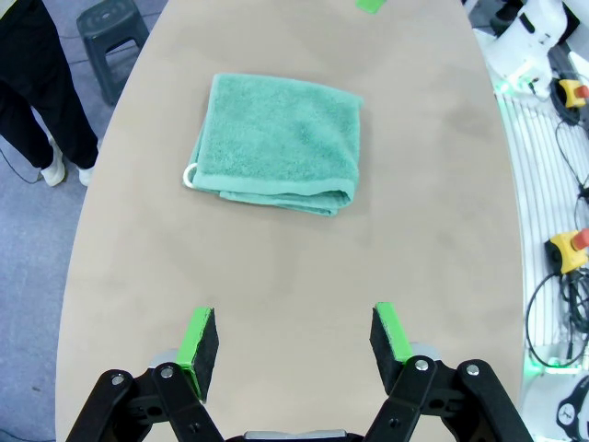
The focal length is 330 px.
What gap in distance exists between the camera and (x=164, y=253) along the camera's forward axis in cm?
35.9

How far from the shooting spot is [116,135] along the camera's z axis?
395mm

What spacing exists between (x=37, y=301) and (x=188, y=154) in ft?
4.199

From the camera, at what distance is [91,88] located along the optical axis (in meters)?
1.411

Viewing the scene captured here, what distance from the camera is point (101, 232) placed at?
0.358 metres

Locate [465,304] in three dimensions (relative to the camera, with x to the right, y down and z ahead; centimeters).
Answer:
(21.6, 9.6, 37.5)

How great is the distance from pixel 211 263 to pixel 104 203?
0.159 metres

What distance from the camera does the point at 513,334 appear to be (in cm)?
36.8

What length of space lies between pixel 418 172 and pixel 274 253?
21.8 cm

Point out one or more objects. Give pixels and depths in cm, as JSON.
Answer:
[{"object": "towel", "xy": [276, 144], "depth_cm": 39.7}]

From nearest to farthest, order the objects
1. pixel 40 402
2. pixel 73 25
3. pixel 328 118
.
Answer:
pixel 328 118 < pixel 40 402 < pixel 73 25

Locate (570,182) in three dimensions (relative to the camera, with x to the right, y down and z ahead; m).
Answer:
(0.701, -0.113, 0.631)

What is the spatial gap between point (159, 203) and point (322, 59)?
31.5 centimetres

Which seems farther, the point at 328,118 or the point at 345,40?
the point at 345,40

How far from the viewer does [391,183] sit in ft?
1.344

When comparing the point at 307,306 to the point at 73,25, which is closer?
the point at 307,306

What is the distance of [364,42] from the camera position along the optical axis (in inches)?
18.93

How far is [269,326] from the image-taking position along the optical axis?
1.143 ft
